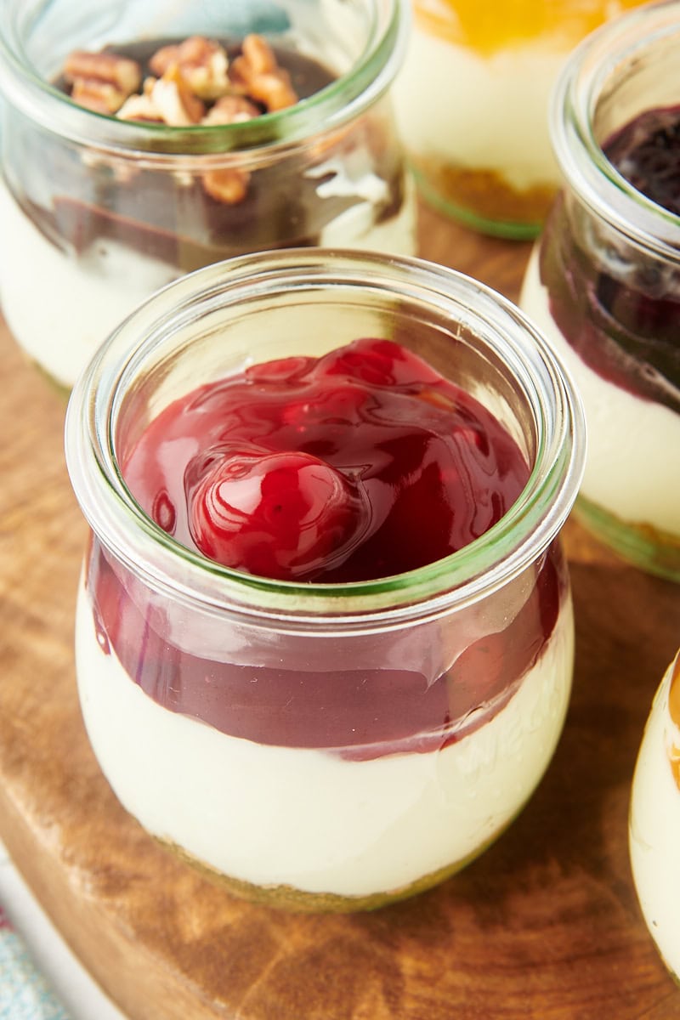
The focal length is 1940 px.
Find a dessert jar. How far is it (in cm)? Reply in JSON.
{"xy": [321, 667], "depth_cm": 24.7}
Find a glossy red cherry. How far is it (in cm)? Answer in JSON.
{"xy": [275, 514], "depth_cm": 24.8}
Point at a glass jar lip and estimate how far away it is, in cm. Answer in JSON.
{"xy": [359, 595], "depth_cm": 23.8}
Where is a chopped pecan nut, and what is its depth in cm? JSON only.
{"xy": [195, 65], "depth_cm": 34.5}
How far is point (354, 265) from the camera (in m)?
0.281
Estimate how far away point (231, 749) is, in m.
0.255
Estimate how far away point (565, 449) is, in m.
0.255
